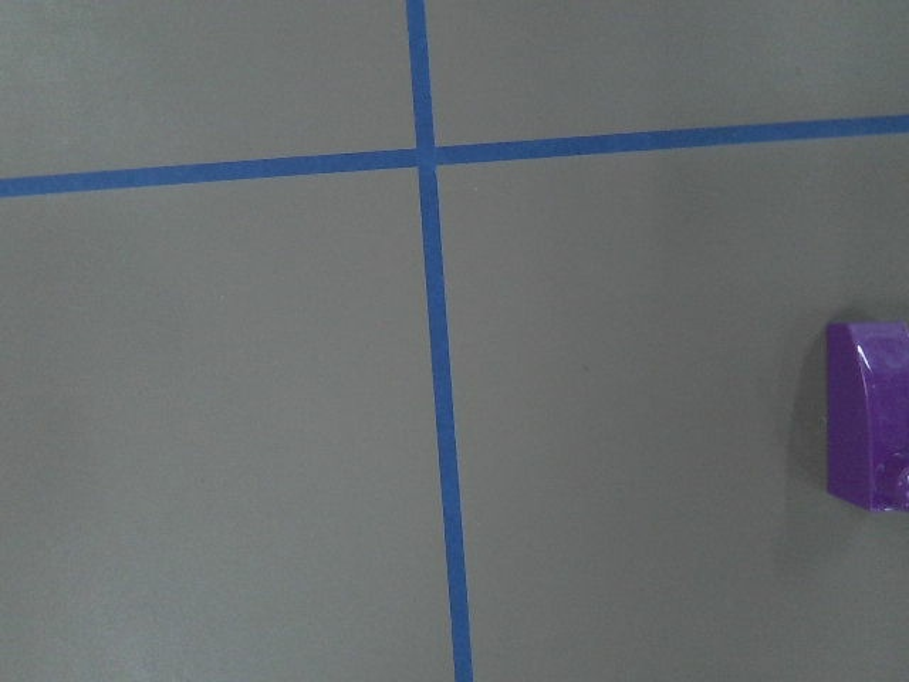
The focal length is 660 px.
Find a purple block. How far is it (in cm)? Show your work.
Pixel: (867, 351)
Edges: (867, 323), (867, 507)
Size in the image = 507 − 323 = 184 px
Physical size ≈ 9.3 cm
Depth = focal length × physical size / size in the image = 660 × 9.3 / 184 = 33.4 cm
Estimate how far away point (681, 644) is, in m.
0.361
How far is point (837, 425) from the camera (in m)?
0.351
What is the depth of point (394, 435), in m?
0.357
